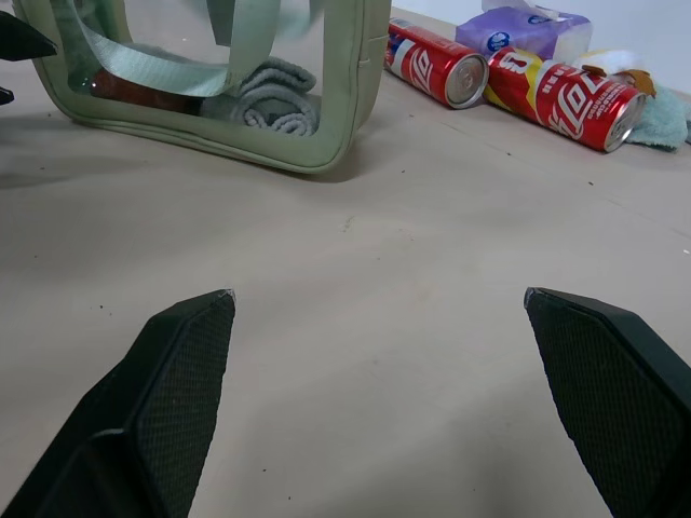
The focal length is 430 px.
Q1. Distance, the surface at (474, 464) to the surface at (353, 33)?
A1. 21.9 cm

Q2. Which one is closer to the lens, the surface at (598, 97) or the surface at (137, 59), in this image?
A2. the surface at (137, 59)

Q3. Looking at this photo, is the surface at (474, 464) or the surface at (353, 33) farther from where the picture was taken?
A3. the surface at (353, 33)

